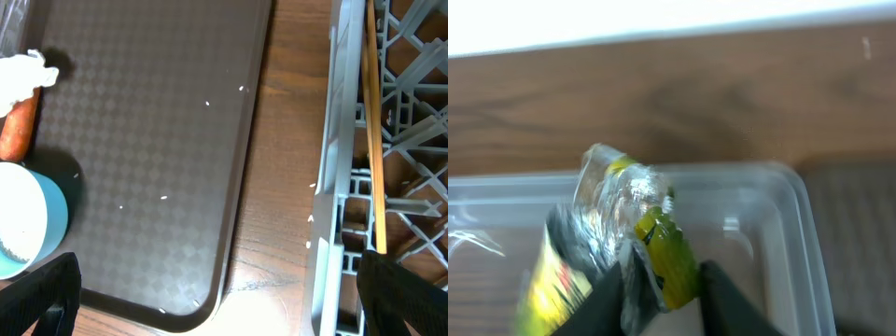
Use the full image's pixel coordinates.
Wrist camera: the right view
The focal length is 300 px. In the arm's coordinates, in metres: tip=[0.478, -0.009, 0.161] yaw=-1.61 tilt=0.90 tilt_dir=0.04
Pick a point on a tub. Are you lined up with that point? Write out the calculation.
Tub: at (757, 202)
Going straight down, the gripper lands at: (663, 275)
Offset right in the picture ≈ 0.054 m
Offset up in the picture ≈ 0.059 m
Picture right, in the arm's axes = (cos(yaw), sin(yaw)) = (cos(-1.61), sin(-1.61)) = (-0.039, -0.999)
Picture up, in the arm's axes = (-sin(yaw), cos(yaw)) = (0.999, -0.039)
Move = offset right * picture right + offset up * picture up = 0.054 * (-0.039, -0.999) + 0.059 * (0.999, -0.039) = (0.057, -0.056) m
Target = tip + move = (0.478, -0.009) + (0.057, -0.056) = (0.535, -0.065) m
Length of the move = sqrt(0.057^2 + (-0.056)^2) = 0.080 m
Lined up (within 0.02 m)? 0.080 >= 0.02, so no
